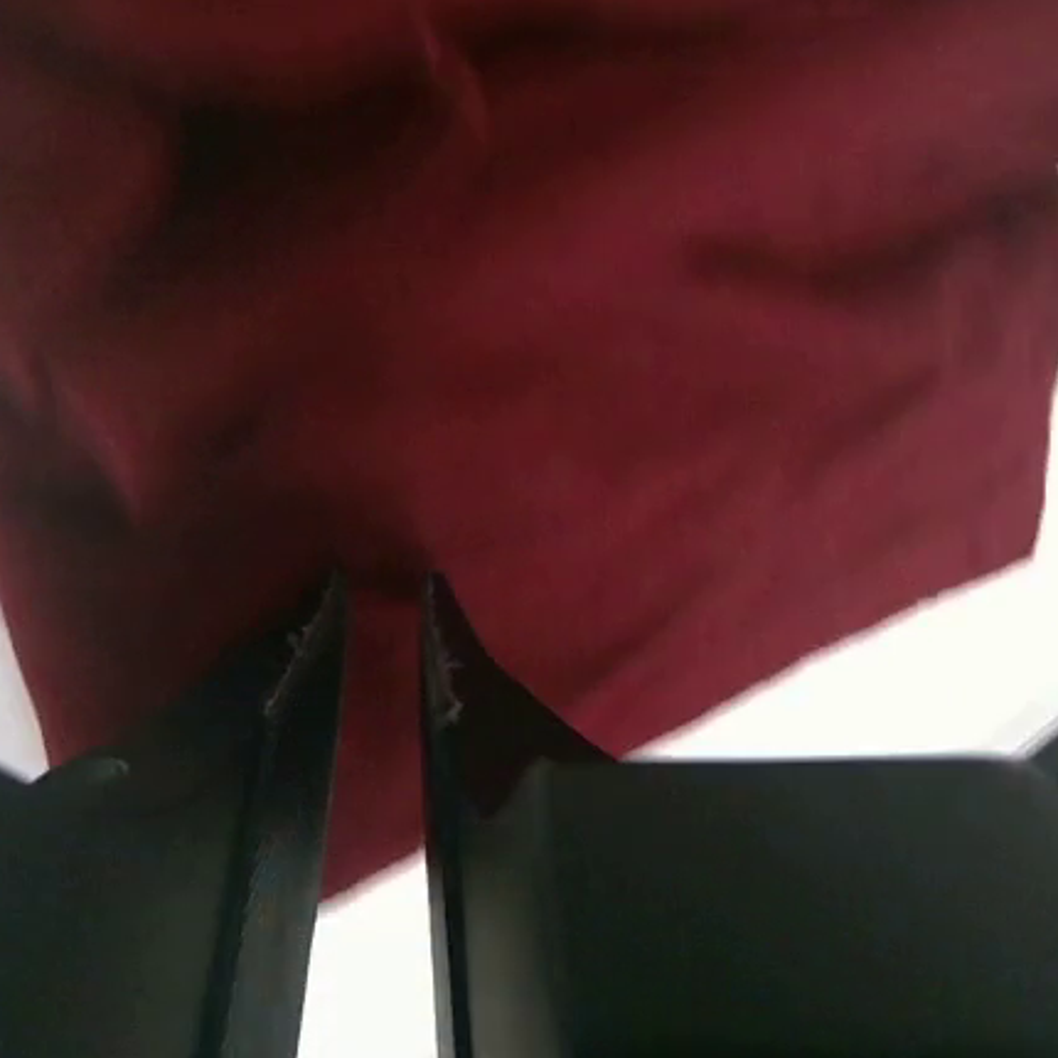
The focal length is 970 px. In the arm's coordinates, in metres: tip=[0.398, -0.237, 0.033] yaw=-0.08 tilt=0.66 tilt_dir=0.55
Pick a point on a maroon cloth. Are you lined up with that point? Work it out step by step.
Maroon cloth: pixel (490, 249)
Where the gripper would land if it went straight down: (376, 586)
Gap right in the image ≈ 0.013 m
Gap up in the image ≈ 0.053 m
Image right, in the arm's axes = (cos(yaw), sin(yaw)) = (cos(-0.08), sin(-0.08)) = (0.997, -0.080)
Image up, in the arm's axes = (-sin(yaw), cos(yaw)) = (0.080, 0.997)
Move = gap right × image right + gap up × image up = 0.013 × (0.997, -0.080) + 0.053 × (0.080, 0.997) = (0.017, 0.052) m
Target = tip + move = (0.398, -0.237) + (0.017, 0.052) = (0.415, -0.185) m
Length of the move = √(0.017² + 0.052²) = 0.055 m
Lined up (within 0.02 m)? 0.055 ≥ 0.02, so no
